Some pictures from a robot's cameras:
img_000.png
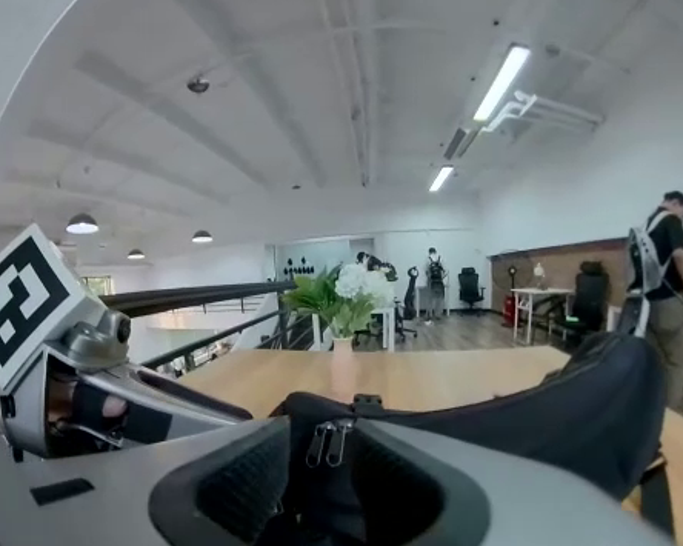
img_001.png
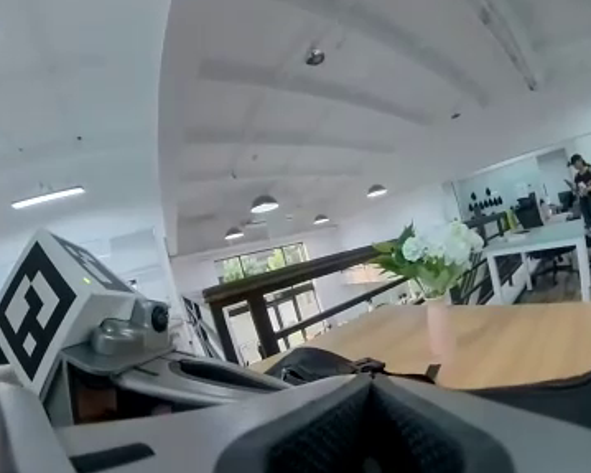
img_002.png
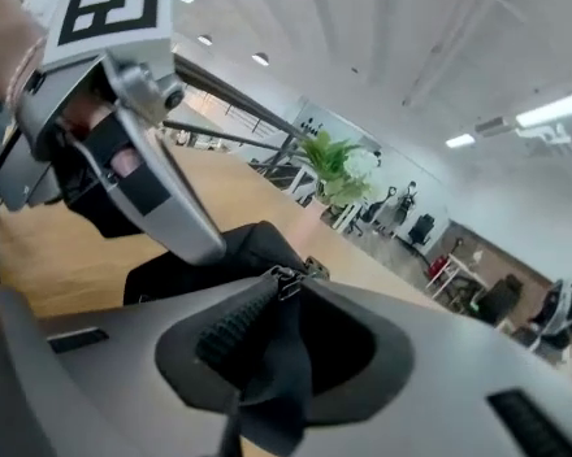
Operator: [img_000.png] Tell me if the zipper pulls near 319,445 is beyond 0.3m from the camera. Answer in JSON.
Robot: {"value": false}
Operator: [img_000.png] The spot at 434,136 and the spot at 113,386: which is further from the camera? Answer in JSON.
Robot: {"value": "spot at 434,136"}
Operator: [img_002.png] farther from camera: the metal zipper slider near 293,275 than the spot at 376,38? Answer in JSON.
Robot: {"value": false}
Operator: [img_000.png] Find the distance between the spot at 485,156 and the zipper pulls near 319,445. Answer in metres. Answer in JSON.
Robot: {"value_m": 4.95}
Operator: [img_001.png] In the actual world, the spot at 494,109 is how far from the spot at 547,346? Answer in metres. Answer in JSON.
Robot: {"value_m": 5.83}
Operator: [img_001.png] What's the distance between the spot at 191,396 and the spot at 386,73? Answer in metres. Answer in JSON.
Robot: {"value_m": 4.43}
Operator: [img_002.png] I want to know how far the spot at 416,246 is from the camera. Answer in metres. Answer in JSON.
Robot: {"value_m": 4.86}
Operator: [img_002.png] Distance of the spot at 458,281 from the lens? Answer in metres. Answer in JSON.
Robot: {"value_m": 2.82}
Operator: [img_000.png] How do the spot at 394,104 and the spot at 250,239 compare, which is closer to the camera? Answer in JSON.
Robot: {"value": "spot at 394,104"}
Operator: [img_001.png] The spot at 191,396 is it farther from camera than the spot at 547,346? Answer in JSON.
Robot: {"value": false}
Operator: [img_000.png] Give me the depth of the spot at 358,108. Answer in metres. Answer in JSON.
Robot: {"value_m": 3.08}
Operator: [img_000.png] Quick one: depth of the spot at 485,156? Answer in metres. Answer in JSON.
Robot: {"value_m": 3.72}
